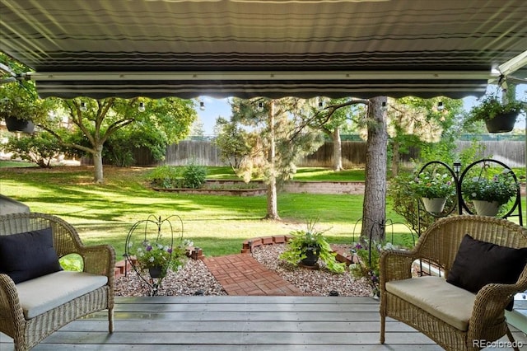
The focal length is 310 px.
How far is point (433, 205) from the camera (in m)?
2.867
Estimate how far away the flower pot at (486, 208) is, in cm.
251.2
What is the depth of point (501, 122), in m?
2.488
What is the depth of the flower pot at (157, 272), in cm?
300.6
